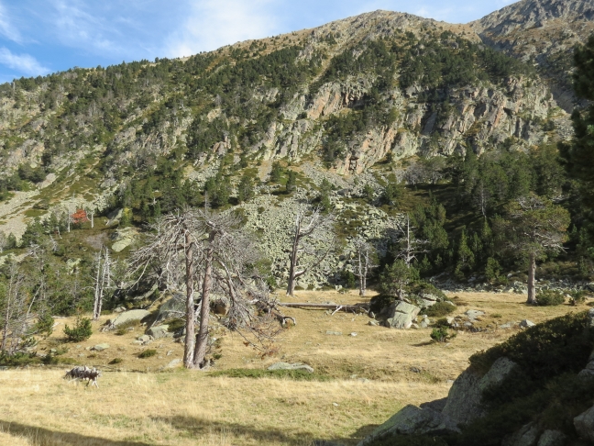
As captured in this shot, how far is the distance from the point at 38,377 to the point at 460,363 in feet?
65.7

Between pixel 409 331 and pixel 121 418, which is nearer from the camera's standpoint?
pixel 121 418

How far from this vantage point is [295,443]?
25.9 ft

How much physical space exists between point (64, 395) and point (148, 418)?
4589 mm

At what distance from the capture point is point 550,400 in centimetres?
579

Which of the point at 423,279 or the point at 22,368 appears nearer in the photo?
the point at 22,368

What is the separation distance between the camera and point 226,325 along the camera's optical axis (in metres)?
18.1

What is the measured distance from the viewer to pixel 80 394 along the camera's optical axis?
12017 mm

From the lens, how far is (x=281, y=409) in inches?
425

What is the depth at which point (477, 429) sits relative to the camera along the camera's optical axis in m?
5.77

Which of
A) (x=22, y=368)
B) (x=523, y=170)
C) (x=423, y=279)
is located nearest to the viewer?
(x=22, y=368)

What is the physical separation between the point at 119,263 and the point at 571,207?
73.1m

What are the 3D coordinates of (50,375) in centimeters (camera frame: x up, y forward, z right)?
(-700, 1529, -1128)

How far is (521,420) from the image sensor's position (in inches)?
220

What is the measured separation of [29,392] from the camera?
39.7 ft

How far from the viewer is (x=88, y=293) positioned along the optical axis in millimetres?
46719

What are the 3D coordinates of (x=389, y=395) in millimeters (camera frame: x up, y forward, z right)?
(-6439, 12743, 3419)

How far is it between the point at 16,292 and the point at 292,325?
25.5m

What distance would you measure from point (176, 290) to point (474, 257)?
4973 centimetres

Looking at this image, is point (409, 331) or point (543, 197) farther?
point (543, 197)

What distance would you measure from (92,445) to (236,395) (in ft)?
19.3

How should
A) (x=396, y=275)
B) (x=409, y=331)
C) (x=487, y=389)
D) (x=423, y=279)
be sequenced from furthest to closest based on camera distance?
(x=423, y=279)
(x=396, y=275)
(x=409, y=331)
(x=487, y=389)

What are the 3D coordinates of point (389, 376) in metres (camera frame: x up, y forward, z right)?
(-7.41, 16.50, 4.43)
